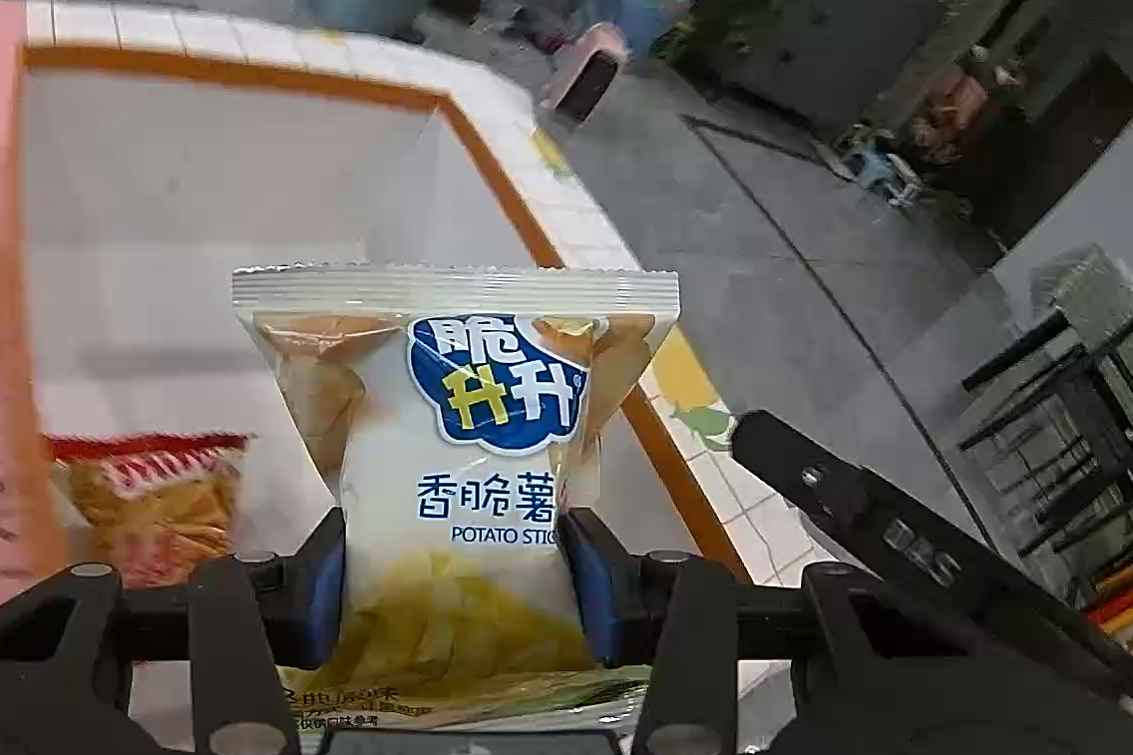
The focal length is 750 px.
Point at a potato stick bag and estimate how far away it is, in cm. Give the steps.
Position in the image: (452, 400)
Opposite edges: (456, 270), (456, 710)
Span in the image = 710 − 270 = 440 px
Real span ≈ 8.0 cm
Distance = focal length × real span / span in the image = 750 × 8.0 / 440 = 13.6 cm
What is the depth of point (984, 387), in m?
2.269
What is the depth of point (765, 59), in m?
2.404
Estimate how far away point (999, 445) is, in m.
2.059
